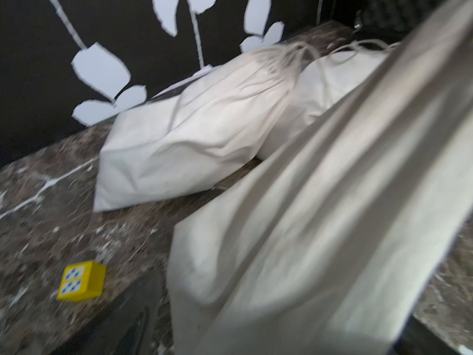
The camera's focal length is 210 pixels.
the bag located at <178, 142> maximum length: 0.272 m
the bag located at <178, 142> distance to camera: 0.217 m
